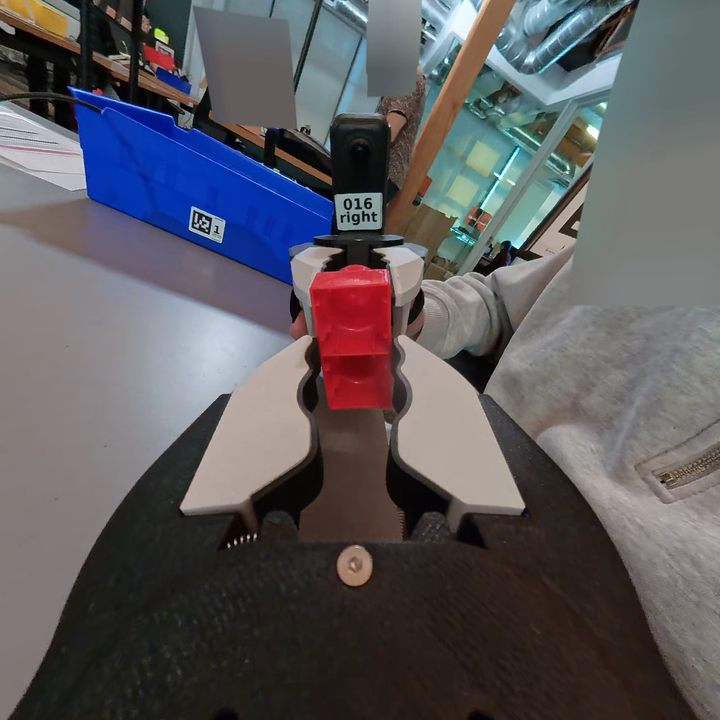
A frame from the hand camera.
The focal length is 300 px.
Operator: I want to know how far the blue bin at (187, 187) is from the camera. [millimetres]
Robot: Depth: 348mm.
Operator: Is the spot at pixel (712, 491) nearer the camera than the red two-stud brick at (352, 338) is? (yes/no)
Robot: No
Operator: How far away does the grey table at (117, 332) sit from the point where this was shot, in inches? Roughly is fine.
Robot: Roughly 8in.
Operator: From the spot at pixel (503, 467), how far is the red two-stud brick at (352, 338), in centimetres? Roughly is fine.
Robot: I get 7cm.
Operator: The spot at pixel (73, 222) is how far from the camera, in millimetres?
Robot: Roughly 303mm from the viewpoint.
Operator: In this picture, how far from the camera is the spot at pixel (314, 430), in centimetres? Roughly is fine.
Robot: It's roughly 8cm from the lens.
